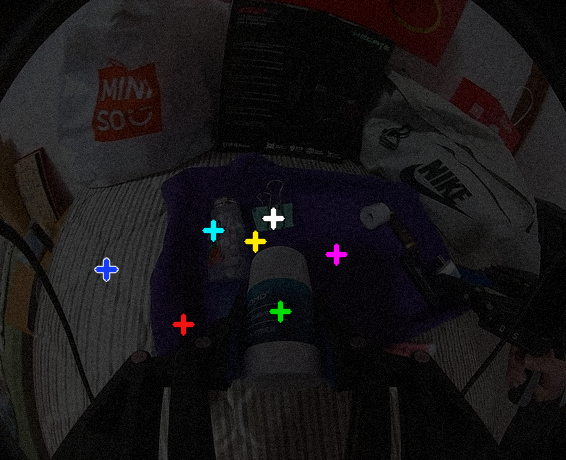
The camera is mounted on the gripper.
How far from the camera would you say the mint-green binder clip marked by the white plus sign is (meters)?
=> The depth is 0.230 metres.
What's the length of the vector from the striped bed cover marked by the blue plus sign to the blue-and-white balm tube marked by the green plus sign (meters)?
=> 0.205 metres or so.
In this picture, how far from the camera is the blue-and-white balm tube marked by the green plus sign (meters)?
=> 0.090 metres from the camera.
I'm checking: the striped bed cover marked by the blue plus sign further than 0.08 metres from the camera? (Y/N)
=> Y
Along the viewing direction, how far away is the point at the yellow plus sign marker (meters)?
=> I'd estimate 0.225 metres.
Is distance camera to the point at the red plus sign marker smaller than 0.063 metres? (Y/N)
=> N
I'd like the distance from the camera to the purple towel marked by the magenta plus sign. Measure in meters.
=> 0.236 metres, roughly.
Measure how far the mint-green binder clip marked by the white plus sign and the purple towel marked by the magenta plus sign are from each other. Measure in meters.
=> Straight line: 0.080 metres.
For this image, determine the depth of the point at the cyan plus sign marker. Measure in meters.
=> That's 0.191 metres.
